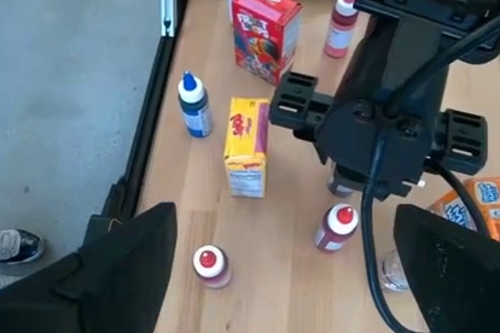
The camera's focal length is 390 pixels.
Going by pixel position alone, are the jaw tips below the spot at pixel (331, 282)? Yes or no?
no
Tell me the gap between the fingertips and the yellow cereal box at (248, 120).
11.1 in
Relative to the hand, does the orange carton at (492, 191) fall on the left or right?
right
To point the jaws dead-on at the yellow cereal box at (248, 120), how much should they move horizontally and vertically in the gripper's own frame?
left: 0.6 in, then down: 1.9 in
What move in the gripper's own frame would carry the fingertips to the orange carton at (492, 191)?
right: 8.1 in, then down: 4.0 in, then forward: 8.9 in
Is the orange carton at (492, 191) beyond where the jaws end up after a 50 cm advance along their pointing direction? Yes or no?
no
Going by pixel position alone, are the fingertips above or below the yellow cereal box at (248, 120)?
below
